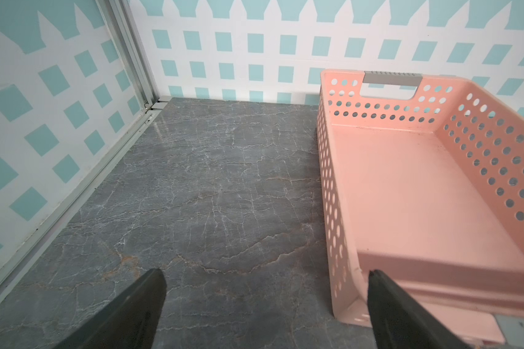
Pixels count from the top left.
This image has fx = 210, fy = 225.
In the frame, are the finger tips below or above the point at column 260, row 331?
above
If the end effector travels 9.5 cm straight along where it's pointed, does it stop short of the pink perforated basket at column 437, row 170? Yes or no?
yes
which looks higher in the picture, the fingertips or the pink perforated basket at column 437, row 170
the pink perforated basket at column 437, row 170
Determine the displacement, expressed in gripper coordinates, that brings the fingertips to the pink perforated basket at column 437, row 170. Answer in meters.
right 0.238, down 0.044 and forward 0.183
